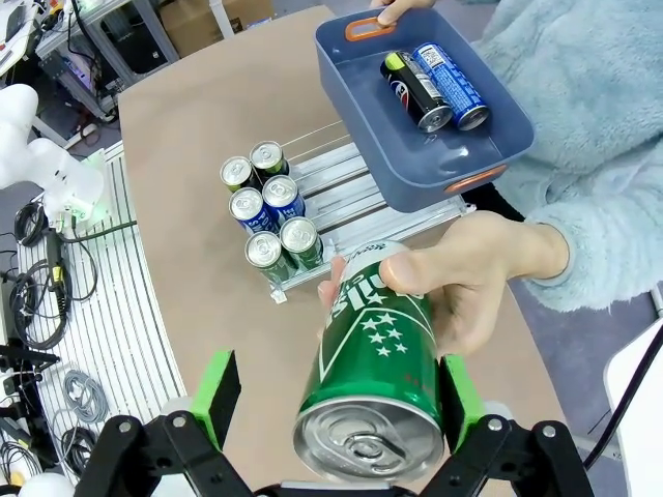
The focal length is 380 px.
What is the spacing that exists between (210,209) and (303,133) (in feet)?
0.778

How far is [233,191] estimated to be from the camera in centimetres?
57.7

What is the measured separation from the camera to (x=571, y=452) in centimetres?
7.4

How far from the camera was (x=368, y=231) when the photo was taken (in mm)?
645

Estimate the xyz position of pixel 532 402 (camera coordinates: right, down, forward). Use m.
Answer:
(0.354, 0.255, 0.546)

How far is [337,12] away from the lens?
76.20 inches

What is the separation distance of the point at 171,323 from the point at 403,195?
0.484 metres

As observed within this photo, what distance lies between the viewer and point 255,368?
1.984 ft

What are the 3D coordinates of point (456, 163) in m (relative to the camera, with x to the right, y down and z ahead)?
(0.161, -0.118, 0.446)

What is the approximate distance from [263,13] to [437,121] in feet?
5.942

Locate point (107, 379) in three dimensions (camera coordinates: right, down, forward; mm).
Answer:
(-536, 297, 749)

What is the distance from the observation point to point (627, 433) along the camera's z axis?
512mm

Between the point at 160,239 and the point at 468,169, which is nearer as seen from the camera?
the point at 468,169

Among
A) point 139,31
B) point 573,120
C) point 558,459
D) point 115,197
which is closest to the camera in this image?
point 558,459

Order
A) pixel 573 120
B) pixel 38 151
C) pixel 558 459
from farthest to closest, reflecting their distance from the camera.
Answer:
1. pixel 38 151
2. pixel 573 120
3. pixel 558 459

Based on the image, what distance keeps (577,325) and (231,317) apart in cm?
154.7

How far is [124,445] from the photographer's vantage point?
79mm

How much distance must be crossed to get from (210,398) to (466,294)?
16.9 cm

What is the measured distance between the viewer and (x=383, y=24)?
440mm

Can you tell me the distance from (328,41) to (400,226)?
33.3cm

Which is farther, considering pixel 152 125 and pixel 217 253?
pixel 152 125

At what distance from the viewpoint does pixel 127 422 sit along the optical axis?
88mm

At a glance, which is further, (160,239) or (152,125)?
(152,125)
